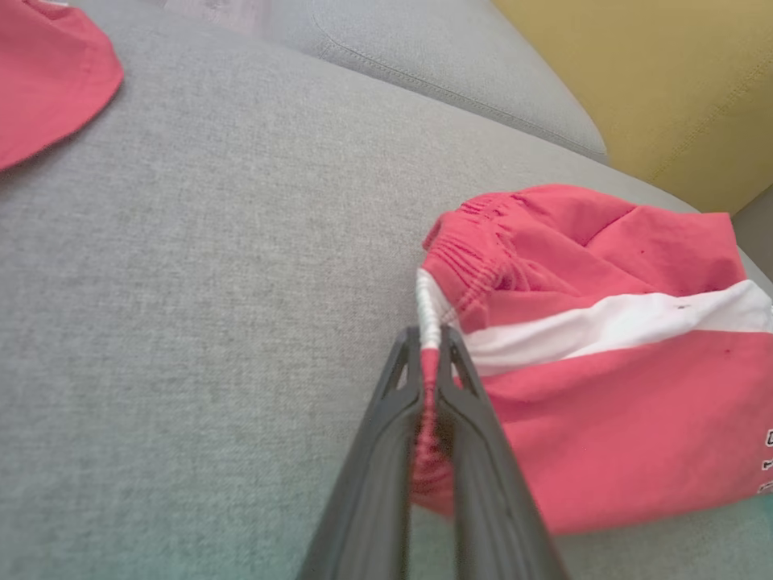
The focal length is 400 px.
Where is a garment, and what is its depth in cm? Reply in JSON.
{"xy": [619, 387], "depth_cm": 15.0}
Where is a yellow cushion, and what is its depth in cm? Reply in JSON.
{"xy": [675, 88], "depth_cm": 65.2}
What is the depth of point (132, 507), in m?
0.096
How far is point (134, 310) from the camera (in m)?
0.121
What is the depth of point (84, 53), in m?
0.165
